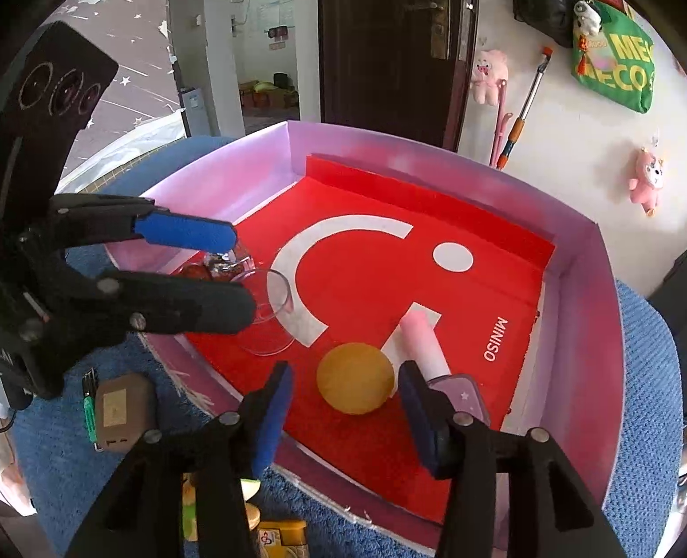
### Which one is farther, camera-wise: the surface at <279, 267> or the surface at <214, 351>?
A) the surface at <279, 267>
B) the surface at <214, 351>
A)

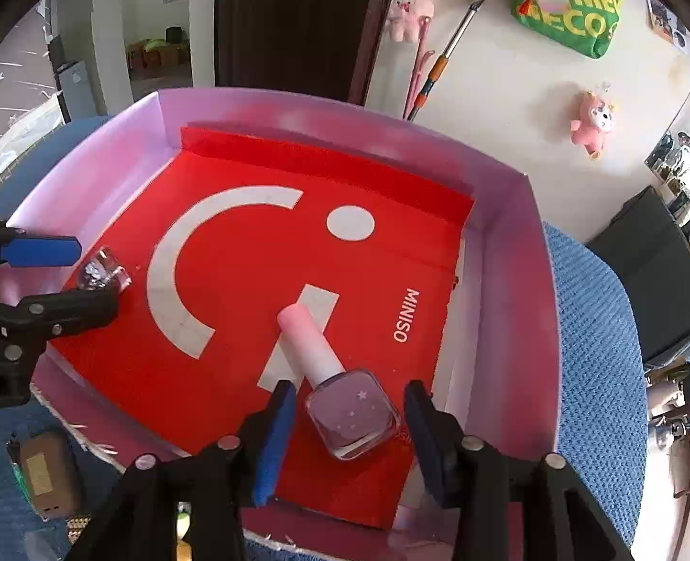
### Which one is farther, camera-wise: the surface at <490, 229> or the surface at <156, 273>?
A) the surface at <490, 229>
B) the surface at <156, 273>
A)

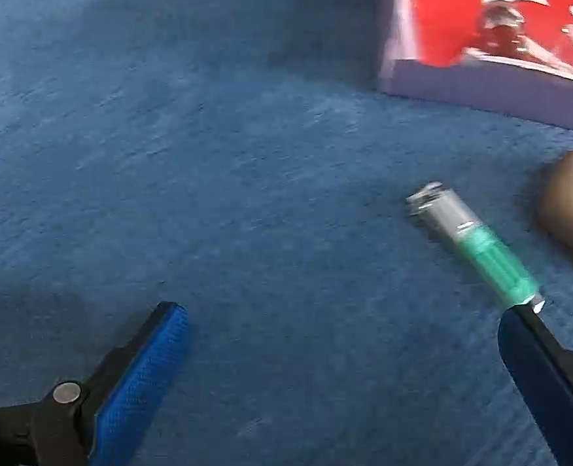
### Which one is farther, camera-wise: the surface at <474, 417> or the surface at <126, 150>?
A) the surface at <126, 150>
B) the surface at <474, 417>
A)

